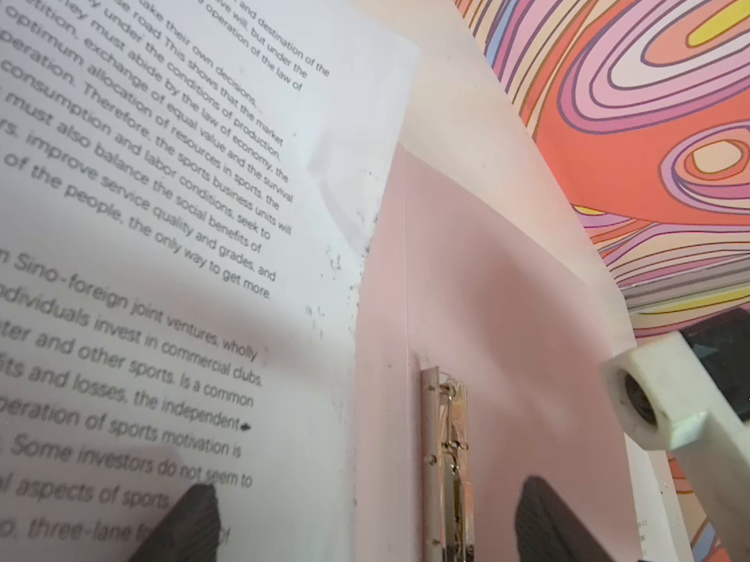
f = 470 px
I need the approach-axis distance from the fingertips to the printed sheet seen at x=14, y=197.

Estimated 2.4 cm.

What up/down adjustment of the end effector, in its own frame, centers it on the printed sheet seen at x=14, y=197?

Nudge it 5.5 cm up.

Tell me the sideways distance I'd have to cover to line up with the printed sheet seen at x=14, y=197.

6.6 cm to the left or so.

